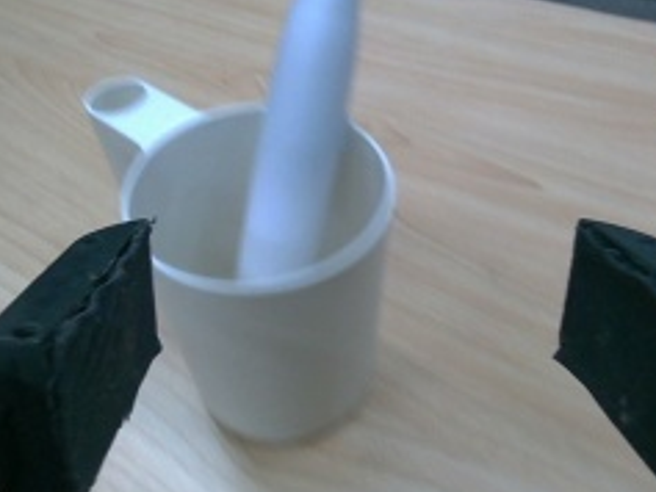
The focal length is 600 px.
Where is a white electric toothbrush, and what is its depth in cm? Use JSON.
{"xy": [308, 117], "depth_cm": 17.0}
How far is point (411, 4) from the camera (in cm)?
43.9
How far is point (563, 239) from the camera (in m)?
0.273
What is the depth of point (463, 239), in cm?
27.7
